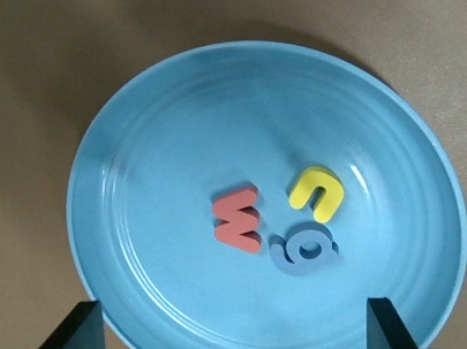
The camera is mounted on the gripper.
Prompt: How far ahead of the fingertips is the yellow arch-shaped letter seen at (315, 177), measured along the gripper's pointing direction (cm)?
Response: 5.8 centimeters

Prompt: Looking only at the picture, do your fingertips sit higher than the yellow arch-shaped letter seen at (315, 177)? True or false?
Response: false

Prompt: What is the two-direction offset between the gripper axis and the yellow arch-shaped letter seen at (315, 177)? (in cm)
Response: right by 3.6 centimeters / up by 3.6 centimeters

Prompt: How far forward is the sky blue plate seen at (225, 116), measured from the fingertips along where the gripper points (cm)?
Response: 6.4 centimeters

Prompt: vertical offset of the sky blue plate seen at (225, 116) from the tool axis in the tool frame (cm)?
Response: up by 6.5 centimeters

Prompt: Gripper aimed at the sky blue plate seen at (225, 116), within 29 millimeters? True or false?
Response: false

